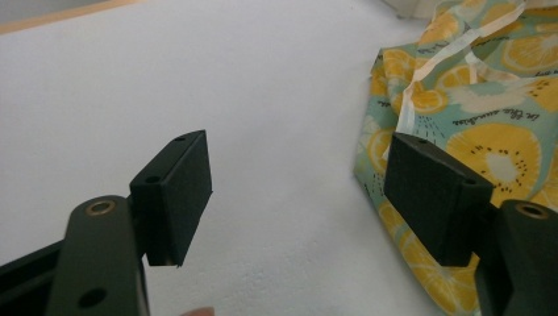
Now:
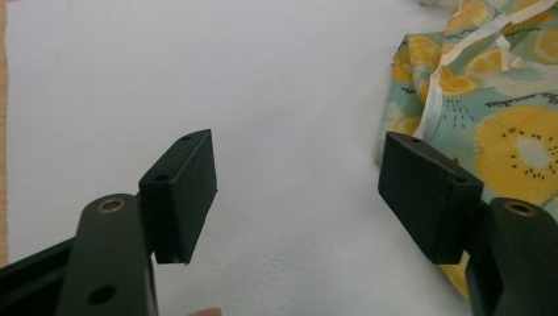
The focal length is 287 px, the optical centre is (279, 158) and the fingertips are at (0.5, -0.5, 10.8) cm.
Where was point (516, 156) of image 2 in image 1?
[486, 171]
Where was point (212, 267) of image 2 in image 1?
[194, 288]
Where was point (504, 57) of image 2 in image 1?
[472, 71]
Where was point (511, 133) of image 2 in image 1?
[479, 150]
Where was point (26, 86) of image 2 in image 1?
[13, 115]
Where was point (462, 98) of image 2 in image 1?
[432, 115]
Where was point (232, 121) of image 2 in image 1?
[216, 137]
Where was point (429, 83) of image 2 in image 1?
[402, 97]
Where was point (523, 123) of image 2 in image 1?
[489, 139]
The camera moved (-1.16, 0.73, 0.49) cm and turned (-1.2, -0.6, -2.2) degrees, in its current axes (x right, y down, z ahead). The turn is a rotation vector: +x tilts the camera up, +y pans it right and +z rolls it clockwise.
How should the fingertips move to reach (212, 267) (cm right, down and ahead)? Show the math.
Match in image 1: (194, 288)
Lens distortion: small
Corrected for the turn = (194, 288) rotated by (1.2, 0.6, 2.2) degrees = (193, 277)
Shift in x = 193 − 212 = -19 px
Pixels from centre = 193 − 279 = -86 px
Depth = (focal length × move right − pixels from centre × move ahead) / shift = (287 × (-1.16) − (-86) × 0.49) / (-19) = (-332.92 − (-42.14)) / (-19) = -290.78 / (-19) = 15.3 cm
Right of the camera = (x − centre x) × depth / focal length = (212 − 279) × 15.3 / 287 = -3.6 cm
Down from the camera = (y − centre y) × depth / focal length = (267 − 158) × 15.3 / 287 = 5.8 cm
Offset = (right, down, depth) − fingertips = (-3.6, 5.8, 15.3) − (0.5, -0.5, 10.8) = (-4.1, 6.3, 4.5) cm
Between the fingers? no
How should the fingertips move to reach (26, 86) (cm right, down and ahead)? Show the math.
Match in image 1: (13, 115)
Lens distortion: small, but there's too little parallax to triangulate reliably
Depth ≈ 22.0 cm
Right of the camera ≈ -19.6 cm
Down from the camera ≈ -5.6 cm
Offset = (right, down, depth) − fingertips = (-19.6, -5.6, 22.0) − (0.5, -0.5, 10.8) = (-20.1, -5.1, 11.2) cm
Between the fingers? no
